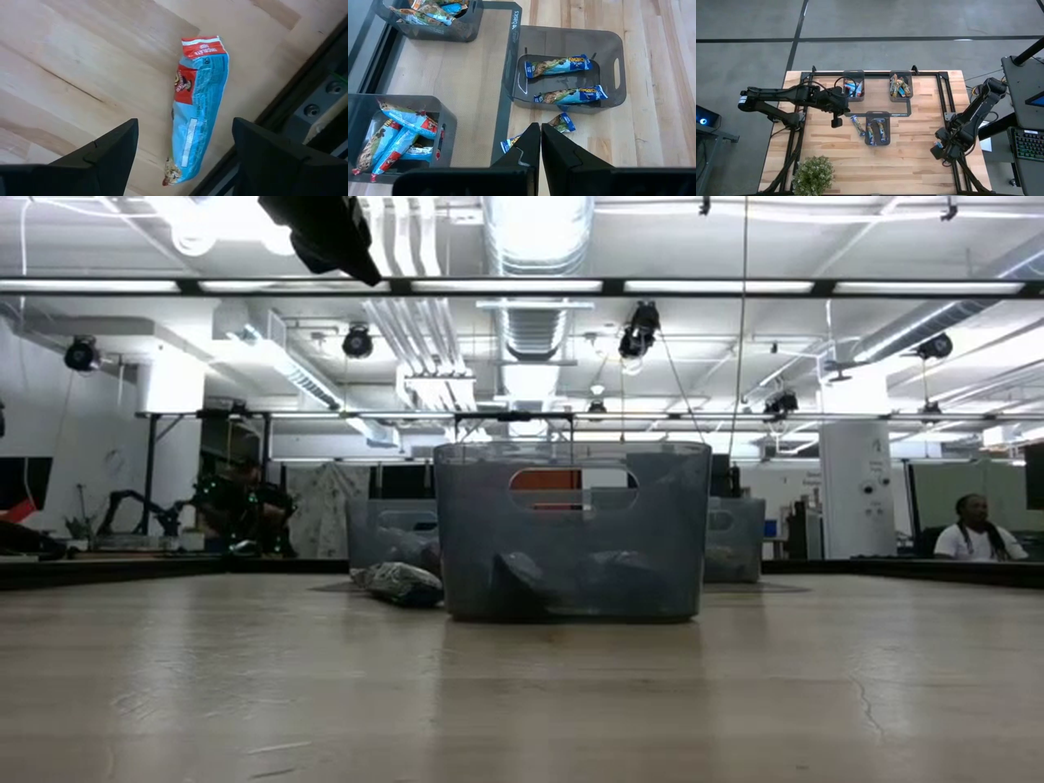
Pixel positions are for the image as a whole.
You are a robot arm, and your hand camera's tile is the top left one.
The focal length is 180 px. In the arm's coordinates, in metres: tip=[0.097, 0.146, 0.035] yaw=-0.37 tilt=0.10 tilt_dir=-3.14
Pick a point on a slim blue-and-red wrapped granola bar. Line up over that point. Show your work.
Slim blue-and-red wrapped granola bar: pixel (196, 106)
Where the gripper would land: (189, 109)
Gap right in the image ~ 0.006 m
Gap up in the image ~ 0.002 m
Image right, in the arm's axes = (cos(yaw), sin(yaw)) = (cos(-0.37), sin(-0.37)) = (0.932, -0.362)
Image up, in the arm's axes = (-sin(yaw), cos(yaw)) = (0.362, 0.932)
Move = gap right * image right + gap up * image up = 0.006 * (0.932, -0.362) + 0.002 * (0.362, 0.932) = (0.006, 0.000) m
Target = tip + move = (0.097, 0.146) + (0.006, 0.000) = (0.103, 0.146) m
Distance to move = sqrt(0.006**2 + 0.000**2) = 0.006 m
Lined up already (within 0.02 m)? 0.006 < 0.02, so yes
